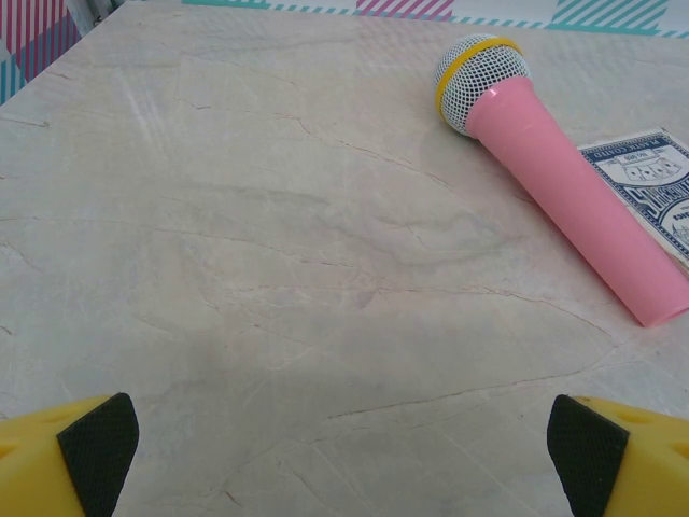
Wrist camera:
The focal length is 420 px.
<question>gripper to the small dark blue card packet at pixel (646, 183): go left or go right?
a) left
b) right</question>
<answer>b</answer>
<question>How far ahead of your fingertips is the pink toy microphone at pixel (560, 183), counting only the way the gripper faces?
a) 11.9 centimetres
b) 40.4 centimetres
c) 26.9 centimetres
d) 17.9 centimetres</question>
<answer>a</answer>
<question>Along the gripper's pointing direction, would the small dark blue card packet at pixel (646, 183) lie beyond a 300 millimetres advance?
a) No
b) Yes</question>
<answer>a</answer>
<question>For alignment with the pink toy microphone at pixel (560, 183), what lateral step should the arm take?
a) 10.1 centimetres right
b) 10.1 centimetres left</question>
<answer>a</answer>
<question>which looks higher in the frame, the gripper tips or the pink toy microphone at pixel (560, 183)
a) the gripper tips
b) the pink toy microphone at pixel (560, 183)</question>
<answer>b</answer>
